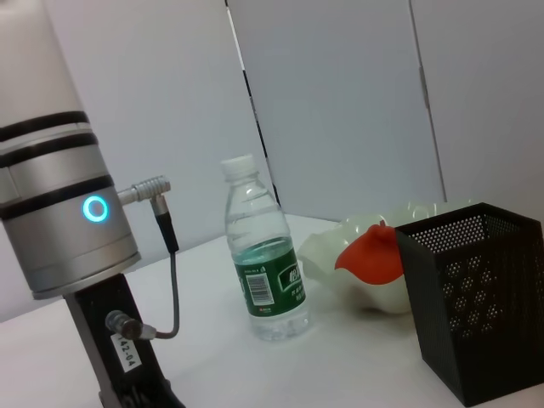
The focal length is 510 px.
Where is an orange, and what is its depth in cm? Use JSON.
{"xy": [370, 254], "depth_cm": 48.8}
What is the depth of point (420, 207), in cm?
62.2
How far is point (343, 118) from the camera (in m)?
0.74
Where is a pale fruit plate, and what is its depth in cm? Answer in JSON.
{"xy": [319, 254], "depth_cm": 57.5}
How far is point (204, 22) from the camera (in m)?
0.88
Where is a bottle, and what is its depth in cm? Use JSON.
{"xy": [268, 254], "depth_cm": 47.3}
